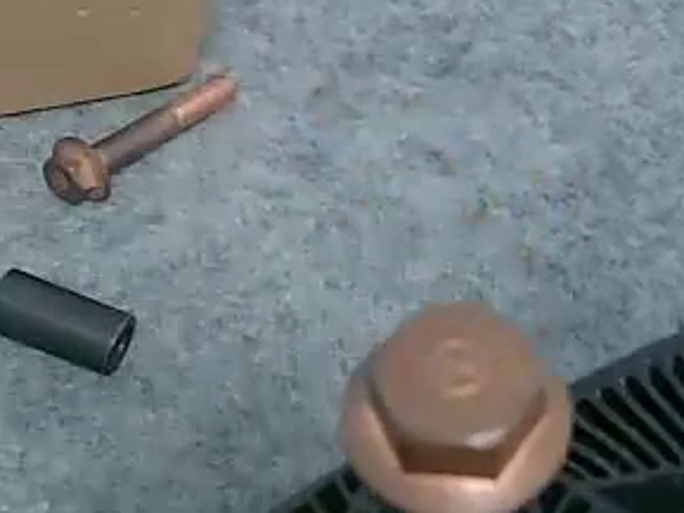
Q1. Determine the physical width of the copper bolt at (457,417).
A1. 1.9 cm

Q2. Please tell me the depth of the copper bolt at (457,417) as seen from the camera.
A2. 9.4 cm

